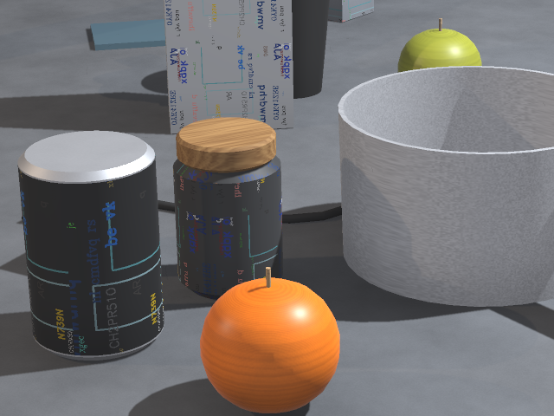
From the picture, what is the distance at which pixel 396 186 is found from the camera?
2.921 feet

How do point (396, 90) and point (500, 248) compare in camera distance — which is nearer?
point (500, 248)

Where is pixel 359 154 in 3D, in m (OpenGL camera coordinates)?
(0.049, 0.031, -0.908)

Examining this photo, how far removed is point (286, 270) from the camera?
37.48 inches

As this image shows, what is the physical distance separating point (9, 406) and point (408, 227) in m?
0.251

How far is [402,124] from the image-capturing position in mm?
1018

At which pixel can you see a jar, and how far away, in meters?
[227, 204], 0.885 meters

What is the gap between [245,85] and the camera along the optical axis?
1183 millimetres

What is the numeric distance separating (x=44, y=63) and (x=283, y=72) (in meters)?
0.290

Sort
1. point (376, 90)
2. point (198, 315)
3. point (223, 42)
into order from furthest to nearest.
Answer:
point (223, 42)
point (376, 90)
point (198, 315)

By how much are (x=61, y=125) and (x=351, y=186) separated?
367 millimetres

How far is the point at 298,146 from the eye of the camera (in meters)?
1.161

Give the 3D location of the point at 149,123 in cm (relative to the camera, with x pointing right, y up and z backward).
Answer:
(-10.1, 6.6, -121.9)

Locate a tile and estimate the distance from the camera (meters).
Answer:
(128, 35), 1.440 meters

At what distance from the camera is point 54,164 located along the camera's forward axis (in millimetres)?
817

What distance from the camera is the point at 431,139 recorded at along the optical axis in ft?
3.381

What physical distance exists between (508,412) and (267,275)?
0.463 ft

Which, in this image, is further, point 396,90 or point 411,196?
point 396,90

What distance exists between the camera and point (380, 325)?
879 mm
